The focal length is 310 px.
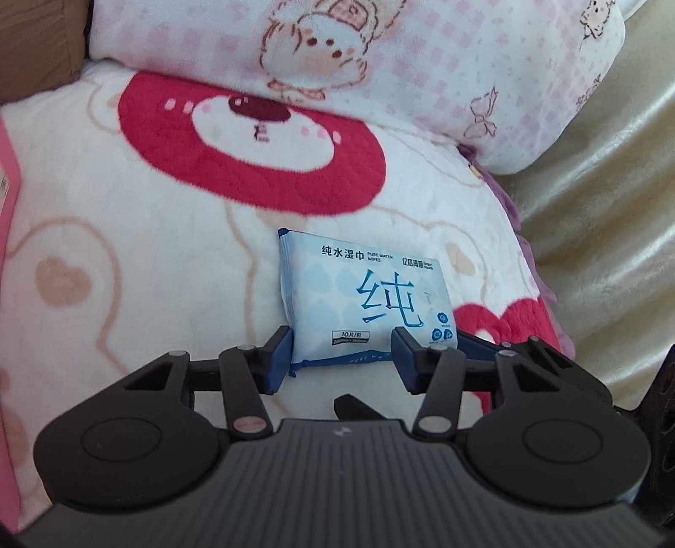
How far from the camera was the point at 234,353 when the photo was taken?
0.098 metres

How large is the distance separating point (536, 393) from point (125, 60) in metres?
0.306

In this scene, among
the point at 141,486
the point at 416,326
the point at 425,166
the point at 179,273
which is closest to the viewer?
the point at 141,486

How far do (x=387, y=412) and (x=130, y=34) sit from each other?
0.312m

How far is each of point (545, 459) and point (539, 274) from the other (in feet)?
2.172

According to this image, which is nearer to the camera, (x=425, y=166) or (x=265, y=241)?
(x=265, y=241)

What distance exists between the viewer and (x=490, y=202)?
1.088 feet

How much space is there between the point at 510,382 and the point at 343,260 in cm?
11.3

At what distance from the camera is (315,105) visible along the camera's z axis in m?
0.251

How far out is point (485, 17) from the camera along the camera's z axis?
8.14 inches

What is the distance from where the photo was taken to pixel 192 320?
143 millimetres

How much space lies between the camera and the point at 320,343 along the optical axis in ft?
0.473

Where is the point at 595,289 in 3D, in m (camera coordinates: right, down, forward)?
(0.486, 0.057, 0.453)

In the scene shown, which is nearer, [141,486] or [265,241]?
[141,486]

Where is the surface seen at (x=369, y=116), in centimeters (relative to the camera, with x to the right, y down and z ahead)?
(2.8, -13.9, 28.2)

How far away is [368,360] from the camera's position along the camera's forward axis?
0.512ft

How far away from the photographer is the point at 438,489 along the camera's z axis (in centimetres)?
4.2

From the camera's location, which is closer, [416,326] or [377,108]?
[416,326]

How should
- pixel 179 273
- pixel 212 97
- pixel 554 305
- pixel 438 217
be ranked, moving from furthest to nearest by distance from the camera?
pixel 554 305 → pixel 438 217 → pixel 212 97 → pixel 179 273

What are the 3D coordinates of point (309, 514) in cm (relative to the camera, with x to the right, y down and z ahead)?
(-0.5, 4.0, 3.7)

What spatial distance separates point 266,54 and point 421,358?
23.2 centimetres

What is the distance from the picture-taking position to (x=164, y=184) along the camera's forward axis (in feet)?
0.533

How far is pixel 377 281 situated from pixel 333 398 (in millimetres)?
69
